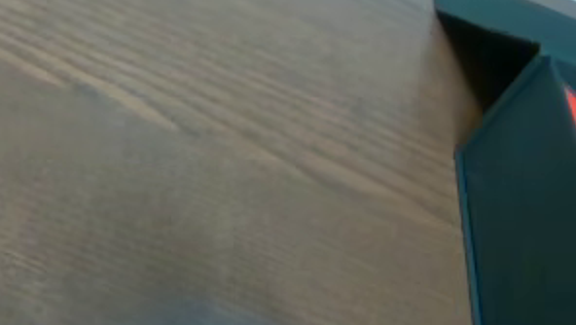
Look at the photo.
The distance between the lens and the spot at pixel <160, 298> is 254 millimeters.
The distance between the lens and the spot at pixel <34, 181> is 265 millimeters.
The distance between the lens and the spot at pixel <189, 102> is 336 millimeters.
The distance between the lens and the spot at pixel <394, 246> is 326 millimeters.
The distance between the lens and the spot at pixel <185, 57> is 360 millimeters.
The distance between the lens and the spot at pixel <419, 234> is 339 millimeters.
